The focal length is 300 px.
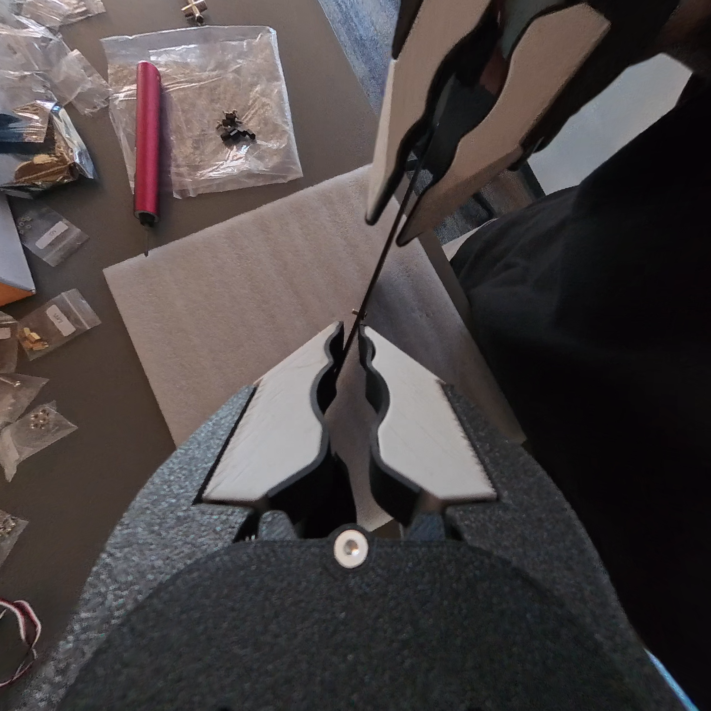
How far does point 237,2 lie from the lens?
330mm

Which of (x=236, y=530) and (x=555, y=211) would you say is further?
(x=555, y=211)

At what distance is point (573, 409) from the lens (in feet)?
0.69

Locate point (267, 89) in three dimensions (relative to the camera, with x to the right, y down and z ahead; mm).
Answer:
(-92, -278, 312)

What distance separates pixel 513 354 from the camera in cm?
25.2

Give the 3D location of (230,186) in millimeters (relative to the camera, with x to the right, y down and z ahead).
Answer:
(-124, -168, 295)

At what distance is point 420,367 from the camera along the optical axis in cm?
10.4

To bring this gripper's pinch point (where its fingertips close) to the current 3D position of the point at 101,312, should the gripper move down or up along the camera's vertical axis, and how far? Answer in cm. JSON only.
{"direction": "up", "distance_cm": 2.4}

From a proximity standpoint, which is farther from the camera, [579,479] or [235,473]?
[579,479]

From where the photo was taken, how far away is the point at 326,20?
334 mm

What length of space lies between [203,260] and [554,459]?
1.159 ft

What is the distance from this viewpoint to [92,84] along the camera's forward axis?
299 millimetres

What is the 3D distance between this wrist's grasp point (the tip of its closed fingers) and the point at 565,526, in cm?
11.3

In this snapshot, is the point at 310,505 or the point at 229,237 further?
the point at 229,237

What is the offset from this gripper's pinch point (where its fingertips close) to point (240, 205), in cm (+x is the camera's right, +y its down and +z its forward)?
(-11.3, -13.3, 14.1)

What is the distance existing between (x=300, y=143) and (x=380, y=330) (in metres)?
0.21

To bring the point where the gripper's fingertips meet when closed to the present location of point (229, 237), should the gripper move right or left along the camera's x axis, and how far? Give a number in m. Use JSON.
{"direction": "left", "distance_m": 0.121}

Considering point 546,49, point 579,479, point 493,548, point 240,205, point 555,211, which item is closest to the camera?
point 493,548

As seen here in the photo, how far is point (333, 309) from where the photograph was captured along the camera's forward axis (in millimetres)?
281

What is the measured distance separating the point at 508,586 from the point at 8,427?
37.0 centimetres

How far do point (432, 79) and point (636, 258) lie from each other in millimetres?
123

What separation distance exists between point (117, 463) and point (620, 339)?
37.9 cm

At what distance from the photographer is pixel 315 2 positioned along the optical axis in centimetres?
33.8

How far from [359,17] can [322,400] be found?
8.008ft

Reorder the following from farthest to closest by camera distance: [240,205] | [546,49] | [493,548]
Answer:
1. [240,205]
2. [546,49]
3. [493,548]

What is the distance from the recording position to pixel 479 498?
0.06m

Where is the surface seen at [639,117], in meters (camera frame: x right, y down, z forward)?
(0.964, -0.809, 1.013)
